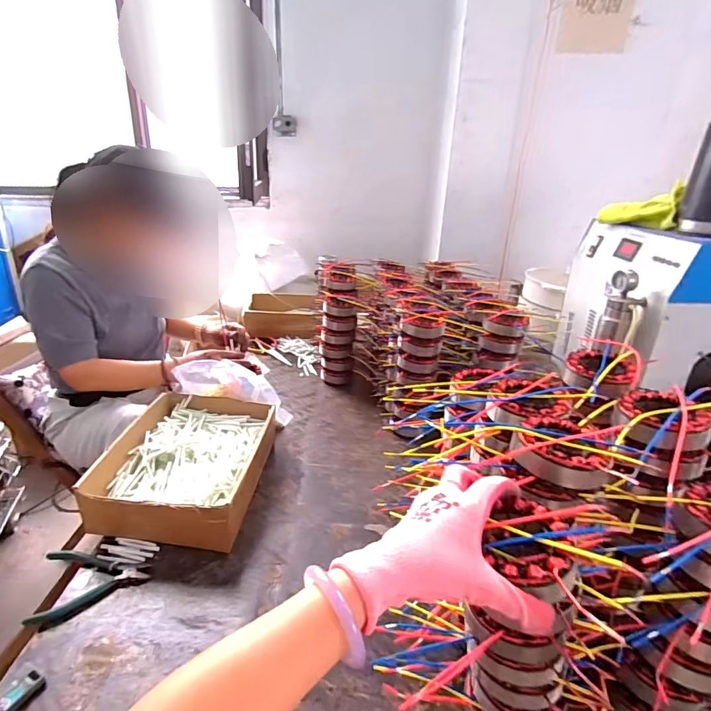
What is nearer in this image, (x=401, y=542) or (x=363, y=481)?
(x=401, y=542)

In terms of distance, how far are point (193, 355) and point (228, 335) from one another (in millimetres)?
130

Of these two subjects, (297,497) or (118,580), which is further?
(297,497)

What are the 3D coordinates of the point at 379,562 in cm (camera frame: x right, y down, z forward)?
(1.5, 14.6, 31.6)

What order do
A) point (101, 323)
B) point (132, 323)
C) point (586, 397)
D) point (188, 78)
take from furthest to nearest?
point (188, 78) → point (132, 323) → point (101, 323) → point (586, 397)

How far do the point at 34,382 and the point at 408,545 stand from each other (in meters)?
1.18

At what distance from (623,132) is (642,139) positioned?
6.2 cm

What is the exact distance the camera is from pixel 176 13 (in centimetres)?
183.6

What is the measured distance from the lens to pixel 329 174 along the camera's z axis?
202.1 cm

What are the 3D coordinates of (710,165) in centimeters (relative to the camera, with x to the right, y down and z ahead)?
(62.3, -33.7, 86.6)

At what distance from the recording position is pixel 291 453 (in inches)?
35.29

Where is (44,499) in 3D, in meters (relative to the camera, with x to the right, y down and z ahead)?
(-1.044, 0.483, 1.399)

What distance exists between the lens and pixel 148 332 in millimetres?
1140

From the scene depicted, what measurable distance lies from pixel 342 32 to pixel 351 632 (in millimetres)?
2060

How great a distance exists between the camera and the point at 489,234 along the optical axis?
1636 millimetres

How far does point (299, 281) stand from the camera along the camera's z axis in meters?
1.97

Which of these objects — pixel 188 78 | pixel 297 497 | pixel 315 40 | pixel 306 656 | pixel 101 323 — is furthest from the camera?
pixel 188 78

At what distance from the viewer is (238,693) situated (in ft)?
0.86

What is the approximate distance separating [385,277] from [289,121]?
3.507 ft

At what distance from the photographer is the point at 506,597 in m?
0.33

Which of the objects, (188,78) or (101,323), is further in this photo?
(188,78)

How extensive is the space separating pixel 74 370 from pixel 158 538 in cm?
53.3

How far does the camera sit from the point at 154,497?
2.267 ft
